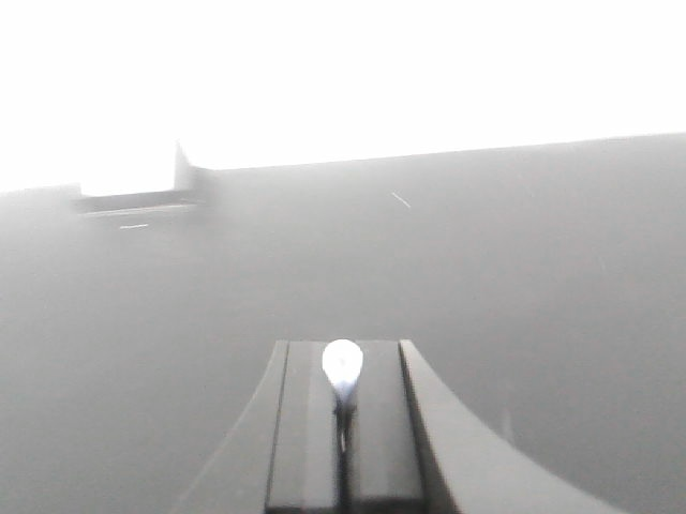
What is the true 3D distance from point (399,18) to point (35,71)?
approx. 473 millimeters
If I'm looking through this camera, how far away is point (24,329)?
approx. 519 millimeters
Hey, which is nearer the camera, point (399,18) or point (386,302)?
point (386,302)
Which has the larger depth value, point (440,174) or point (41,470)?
point (440,174)
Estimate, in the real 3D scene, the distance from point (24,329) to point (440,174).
approx. 525 millimeters
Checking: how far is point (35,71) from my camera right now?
approx. 687 millimeters
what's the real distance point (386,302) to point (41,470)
approx. 308 millimeters
